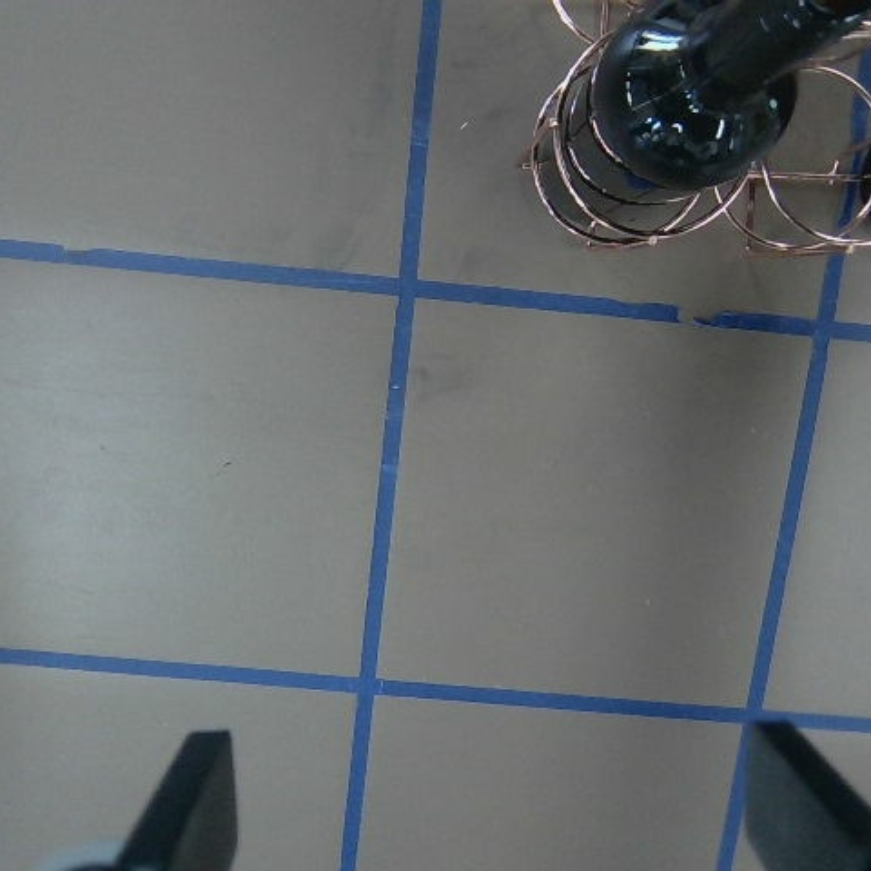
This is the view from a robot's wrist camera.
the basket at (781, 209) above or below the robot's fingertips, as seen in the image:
Above
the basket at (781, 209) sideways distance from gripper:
Right 18 cm
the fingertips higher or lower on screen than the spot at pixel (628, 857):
Higher
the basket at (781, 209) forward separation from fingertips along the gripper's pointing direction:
29 cm
